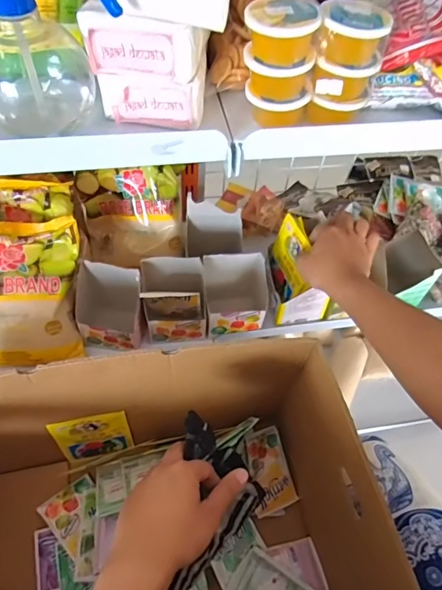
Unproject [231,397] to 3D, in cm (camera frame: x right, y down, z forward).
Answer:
(1.4, 13.9, 59.1)

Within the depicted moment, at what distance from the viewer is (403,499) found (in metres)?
0.53

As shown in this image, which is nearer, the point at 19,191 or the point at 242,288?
the point at 19,191

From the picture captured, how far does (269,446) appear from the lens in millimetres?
671

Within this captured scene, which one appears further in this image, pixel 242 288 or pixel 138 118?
pixel 242 288

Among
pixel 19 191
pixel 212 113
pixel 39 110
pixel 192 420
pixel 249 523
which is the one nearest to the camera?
pixel 39 110

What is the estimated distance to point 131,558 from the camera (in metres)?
0.33

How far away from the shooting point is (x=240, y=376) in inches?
21.91

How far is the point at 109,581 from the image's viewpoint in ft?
1.06

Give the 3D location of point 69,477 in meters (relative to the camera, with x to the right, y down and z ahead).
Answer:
(-0.224, 0.271, 0.654)

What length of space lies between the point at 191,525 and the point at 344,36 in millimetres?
408

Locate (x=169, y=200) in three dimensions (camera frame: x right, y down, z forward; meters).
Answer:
(-0.076, -0.138, 0.635)

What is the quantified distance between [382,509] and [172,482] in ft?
0.65

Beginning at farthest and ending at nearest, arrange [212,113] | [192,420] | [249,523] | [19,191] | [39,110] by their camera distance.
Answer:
[249,523] > [19,191] > [192,420] > [212,113] > [39,110]

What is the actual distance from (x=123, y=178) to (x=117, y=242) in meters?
0.10

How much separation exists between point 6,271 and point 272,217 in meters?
0.41

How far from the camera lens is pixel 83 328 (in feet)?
1.98

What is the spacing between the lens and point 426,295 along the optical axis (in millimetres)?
676

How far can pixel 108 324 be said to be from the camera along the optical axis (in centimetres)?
69.1

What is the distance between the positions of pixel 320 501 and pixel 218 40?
1.880 feet

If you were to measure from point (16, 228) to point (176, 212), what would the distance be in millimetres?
219

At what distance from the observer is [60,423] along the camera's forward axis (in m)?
0.58
